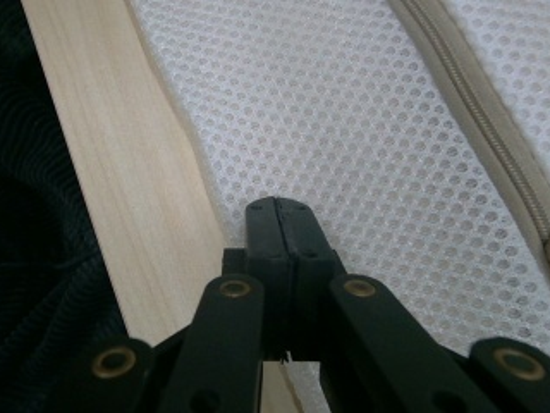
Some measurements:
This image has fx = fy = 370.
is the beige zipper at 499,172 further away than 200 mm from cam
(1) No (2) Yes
(1) No
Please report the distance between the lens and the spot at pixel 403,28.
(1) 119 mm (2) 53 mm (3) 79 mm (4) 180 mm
(1) 119 mm
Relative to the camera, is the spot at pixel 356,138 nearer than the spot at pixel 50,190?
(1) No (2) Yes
(2) Yes
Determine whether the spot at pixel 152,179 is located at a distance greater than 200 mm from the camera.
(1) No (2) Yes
(1) No
